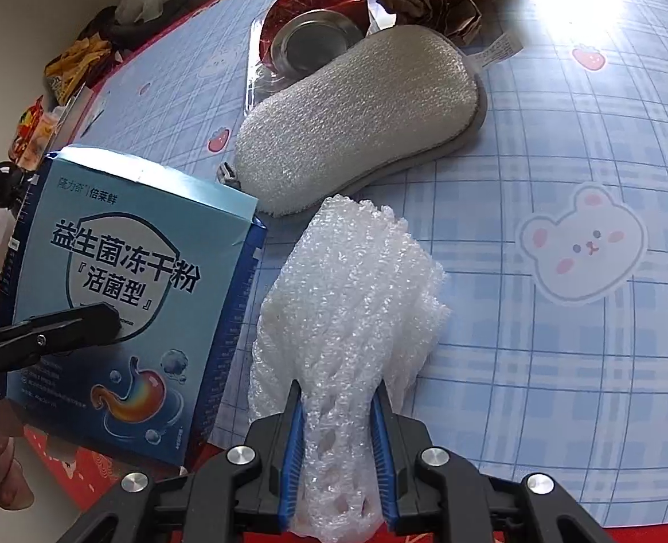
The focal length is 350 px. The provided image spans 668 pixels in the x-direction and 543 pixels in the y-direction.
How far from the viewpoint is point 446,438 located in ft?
0.457

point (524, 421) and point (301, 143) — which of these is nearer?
point (524, 421)

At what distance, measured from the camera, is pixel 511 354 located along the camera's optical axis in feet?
0.454

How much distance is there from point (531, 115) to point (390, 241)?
134mm

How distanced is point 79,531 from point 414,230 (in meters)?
0.180

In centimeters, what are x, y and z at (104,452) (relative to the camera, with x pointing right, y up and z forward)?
(-12.4, -9.4, 14.2)

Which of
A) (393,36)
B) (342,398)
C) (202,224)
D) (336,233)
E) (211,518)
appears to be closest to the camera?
(211,518)

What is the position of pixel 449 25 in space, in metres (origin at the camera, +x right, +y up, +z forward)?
(0.071, 0.156, 0.174)

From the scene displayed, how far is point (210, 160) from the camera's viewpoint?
11.03 inches

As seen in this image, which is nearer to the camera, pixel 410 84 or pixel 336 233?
pixel 336 233

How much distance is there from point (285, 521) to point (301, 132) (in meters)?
0.186

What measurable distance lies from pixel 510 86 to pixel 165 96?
40.5 centimetres

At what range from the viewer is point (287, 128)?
0.640 feet

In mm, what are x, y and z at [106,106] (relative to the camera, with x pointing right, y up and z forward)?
(-440, 333, 531)

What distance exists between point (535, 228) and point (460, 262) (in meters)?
0.042

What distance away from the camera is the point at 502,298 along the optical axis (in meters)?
0.148

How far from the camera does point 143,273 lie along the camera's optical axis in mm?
146

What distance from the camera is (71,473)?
0.269m

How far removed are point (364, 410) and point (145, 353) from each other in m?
0.109

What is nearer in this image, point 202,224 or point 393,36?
point 202,224

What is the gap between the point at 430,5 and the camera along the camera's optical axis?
6.86 inches

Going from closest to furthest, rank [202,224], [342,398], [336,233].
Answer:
[342,398] → [336,233] → [202,224]

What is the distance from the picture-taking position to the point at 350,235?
0.120m
